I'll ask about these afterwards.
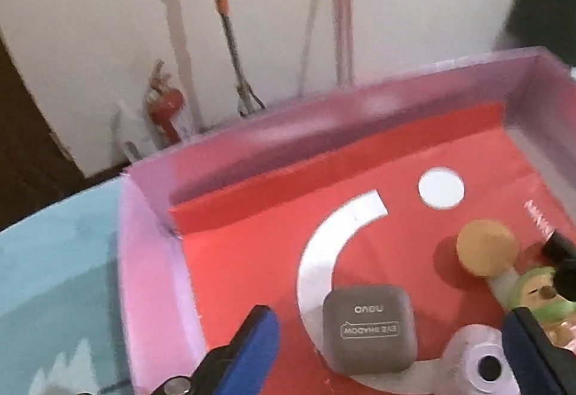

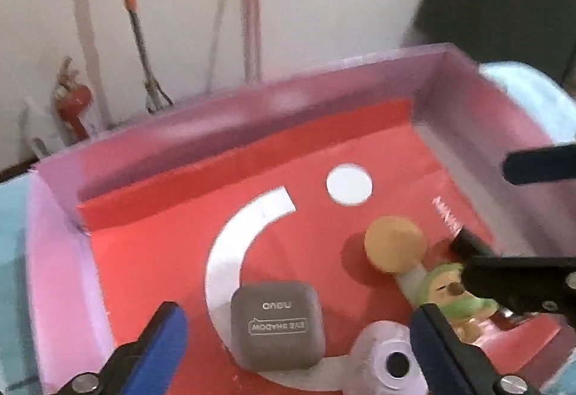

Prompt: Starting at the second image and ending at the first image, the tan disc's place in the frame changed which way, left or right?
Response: right

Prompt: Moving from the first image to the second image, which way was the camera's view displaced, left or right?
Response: right

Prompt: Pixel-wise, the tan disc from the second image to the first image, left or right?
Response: right

